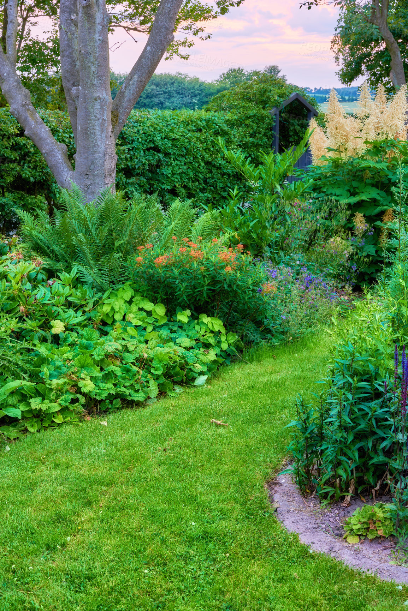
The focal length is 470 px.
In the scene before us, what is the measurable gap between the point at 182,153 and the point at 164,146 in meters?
0.57

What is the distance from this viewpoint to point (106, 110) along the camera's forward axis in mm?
6406

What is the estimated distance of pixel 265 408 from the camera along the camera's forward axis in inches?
149

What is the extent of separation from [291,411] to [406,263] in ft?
4.61

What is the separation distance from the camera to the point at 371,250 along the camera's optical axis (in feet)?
21.9

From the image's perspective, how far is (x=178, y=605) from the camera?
1.99 meters

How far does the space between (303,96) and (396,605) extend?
1961 centimetres

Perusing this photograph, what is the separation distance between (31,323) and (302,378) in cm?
245

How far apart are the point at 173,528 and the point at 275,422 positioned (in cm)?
133

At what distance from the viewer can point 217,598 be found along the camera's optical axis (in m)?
2.03

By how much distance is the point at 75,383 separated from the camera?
12.5ft

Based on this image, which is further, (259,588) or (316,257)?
(316,257)

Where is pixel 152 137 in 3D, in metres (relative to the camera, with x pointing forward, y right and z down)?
(10.25, -1.12, -3.63)

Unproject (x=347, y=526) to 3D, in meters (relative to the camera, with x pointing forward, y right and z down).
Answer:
(2.38, 0.72, 1.11)

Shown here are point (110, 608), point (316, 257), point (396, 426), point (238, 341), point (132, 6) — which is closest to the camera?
point (110, 608)

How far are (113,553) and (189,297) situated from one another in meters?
2.80

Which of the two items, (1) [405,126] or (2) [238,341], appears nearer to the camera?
(2) [238,341]

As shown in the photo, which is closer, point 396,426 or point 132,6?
point 396,426

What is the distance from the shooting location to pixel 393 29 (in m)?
22.2

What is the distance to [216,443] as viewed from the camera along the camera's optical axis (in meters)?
3.26

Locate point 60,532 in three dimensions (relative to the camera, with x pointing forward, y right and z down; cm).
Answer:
(243, -73, 116)

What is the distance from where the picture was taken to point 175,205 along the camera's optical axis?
19.4 feet

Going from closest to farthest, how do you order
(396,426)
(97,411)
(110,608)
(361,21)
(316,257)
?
1. (110,608)
2. (396,426)
3. (97,411)
4. (316,257)
5. (361,21)
